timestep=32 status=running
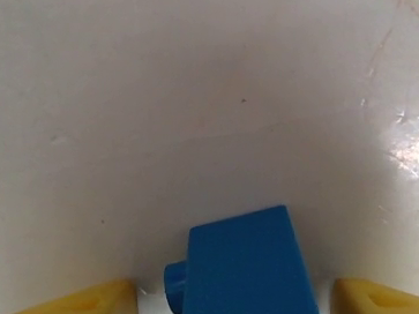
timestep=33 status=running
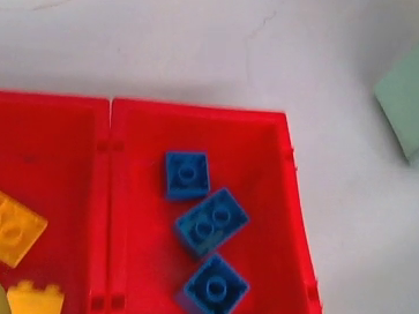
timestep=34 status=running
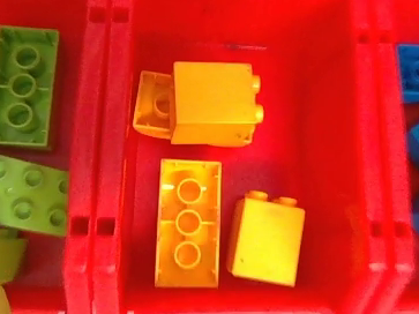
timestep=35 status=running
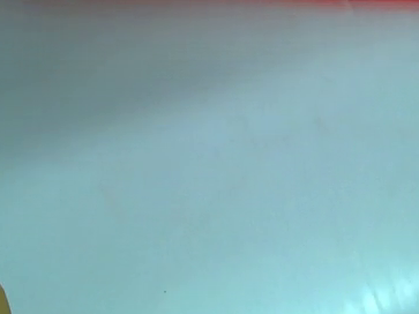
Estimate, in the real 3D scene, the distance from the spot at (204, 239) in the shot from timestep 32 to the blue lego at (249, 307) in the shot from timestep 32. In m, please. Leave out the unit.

0.020

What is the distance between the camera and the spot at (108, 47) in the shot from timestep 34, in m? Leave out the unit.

0.189

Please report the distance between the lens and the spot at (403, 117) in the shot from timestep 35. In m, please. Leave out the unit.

0.228

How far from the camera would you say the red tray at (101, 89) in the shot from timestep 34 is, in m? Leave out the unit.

0.186

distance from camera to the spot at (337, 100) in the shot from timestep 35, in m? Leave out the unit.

0.222

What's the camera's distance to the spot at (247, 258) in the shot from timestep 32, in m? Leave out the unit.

0.072

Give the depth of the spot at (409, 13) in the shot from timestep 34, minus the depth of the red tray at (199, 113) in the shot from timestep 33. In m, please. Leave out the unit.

-0.068

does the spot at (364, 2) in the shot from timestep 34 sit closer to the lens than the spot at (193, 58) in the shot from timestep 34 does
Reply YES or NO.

YES.

